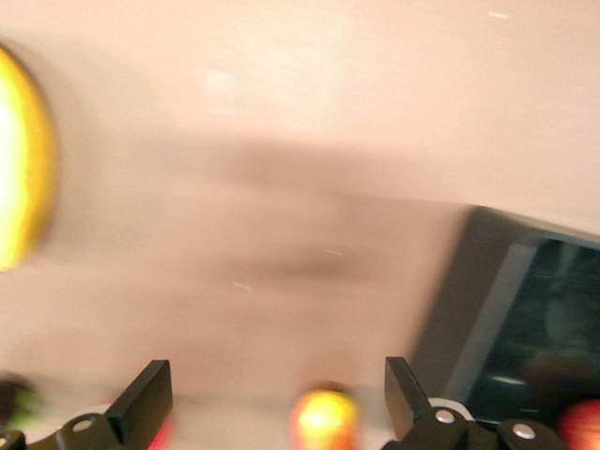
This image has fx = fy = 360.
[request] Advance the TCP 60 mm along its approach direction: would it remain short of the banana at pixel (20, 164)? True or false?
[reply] true
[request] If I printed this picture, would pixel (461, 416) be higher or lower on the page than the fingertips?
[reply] lower
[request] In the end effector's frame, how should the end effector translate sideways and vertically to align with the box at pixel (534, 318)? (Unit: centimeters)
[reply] right 23.4 cm, then down 4.0 cm
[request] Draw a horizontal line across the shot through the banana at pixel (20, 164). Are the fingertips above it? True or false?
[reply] false
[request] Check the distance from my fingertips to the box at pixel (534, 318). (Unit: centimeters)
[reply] approx. 29.8 cm
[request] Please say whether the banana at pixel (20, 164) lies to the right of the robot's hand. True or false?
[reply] false
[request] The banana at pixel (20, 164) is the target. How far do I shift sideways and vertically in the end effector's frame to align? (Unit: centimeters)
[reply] left 20.5 cm, then up 10.1 cm
